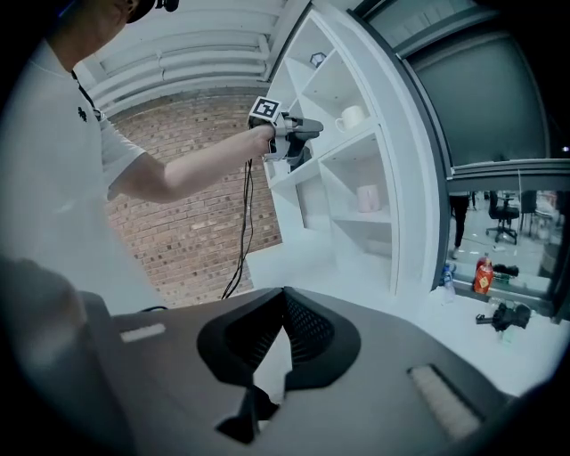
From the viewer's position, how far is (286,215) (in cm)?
124.2

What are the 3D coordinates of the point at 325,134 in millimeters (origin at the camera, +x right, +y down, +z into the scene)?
(179, -406, 524)

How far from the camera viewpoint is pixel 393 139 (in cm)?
25.1

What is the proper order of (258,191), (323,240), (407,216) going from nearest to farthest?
(407,216), (323,240), (258,191)

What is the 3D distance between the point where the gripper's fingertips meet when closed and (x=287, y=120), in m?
0.36

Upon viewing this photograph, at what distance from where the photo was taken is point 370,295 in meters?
0.38

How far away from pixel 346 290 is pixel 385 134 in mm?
507

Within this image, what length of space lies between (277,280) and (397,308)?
0.51 m

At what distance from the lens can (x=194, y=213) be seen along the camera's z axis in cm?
105.9

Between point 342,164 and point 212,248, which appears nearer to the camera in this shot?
point 342,164

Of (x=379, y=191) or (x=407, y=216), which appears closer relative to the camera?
(x=407, y=216)

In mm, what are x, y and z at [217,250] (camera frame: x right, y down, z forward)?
(-625, 241, 1154)

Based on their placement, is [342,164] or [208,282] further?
[208,282]

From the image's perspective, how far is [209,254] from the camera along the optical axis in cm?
112.8

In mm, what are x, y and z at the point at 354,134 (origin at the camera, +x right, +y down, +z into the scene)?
(208, -269, 334)

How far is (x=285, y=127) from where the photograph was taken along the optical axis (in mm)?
279

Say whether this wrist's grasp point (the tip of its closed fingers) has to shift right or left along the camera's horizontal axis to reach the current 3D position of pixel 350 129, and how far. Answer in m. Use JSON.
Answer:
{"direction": "right", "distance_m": 0.206}

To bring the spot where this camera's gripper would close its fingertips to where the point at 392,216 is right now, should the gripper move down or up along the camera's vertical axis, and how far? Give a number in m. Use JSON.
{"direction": "up", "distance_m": 0.074}

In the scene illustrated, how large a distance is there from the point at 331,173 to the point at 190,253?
127.4cm

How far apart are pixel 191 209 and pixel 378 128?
1.33m

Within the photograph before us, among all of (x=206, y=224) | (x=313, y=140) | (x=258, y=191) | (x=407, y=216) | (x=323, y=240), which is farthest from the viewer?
(x=258, y=191)

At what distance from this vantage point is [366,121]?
0.28m

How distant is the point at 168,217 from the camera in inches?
38.13

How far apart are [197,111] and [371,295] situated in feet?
6.21

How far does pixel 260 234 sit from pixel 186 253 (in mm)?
716

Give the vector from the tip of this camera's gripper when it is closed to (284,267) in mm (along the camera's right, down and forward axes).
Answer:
(1, 194, 644)

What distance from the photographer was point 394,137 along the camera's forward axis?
25.0cm
